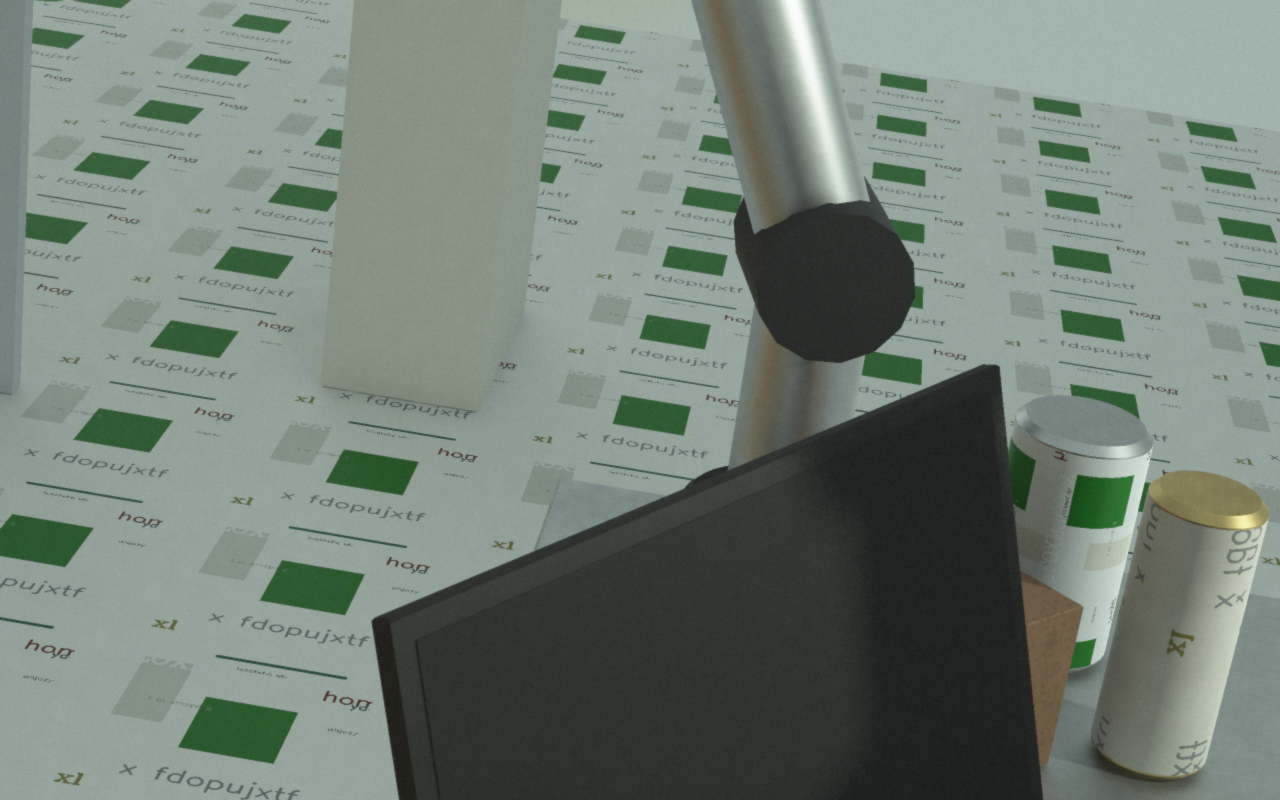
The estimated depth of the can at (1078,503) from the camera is 3.8 feet.
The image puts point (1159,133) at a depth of 17.4 feet.
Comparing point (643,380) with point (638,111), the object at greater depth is point (638,111).
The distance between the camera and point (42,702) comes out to 8.7 feet.
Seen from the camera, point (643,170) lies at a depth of 15.1 feet.
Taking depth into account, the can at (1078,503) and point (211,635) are 6.0 feet apart.
